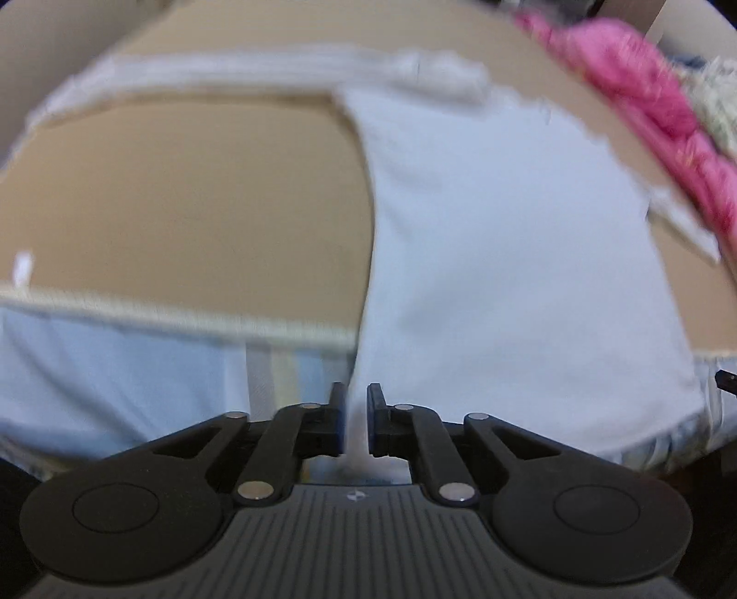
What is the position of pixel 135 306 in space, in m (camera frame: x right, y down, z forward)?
(-0.156, -0.002, 0.196)

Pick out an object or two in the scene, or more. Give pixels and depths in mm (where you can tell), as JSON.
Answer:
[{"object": "pink blanket", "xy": [654, 106]}, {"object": "tan mattress", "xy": [184, 206], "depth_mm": 239}, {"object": "blue striped sheet", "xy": [115, 378], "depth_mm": 171}]

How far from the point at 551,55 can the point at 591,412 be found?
1.343m

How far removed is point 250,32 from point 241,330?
21.28 inches

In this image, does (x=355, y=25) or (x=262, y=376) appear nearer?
(x=262, y=376)

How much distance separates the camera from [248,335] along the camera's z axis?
0.207 meters

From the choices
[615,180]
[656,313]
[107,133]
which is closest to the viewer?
[107,133]

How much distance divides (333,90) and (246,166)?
0.559 feet

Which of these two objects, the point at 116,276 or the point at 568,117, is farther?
the point at 568,117

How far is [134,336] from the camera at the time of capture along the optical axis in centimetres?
18.7

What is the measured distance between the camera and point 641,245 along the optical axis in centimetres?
38.0

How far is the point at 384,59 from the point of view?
0.407 metres

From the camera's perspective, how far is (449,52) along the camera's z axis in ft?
1.764

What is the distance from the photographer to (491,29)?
80.2 centimetres

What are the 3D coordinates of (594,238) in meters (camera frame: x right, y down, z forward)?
(0.281, -0.086, 0.341)

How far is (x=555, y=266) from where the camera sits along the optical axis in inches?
11.73

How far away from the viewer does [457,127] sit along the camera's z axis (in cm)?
36.4

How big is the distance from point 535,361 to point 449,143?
24.9cm
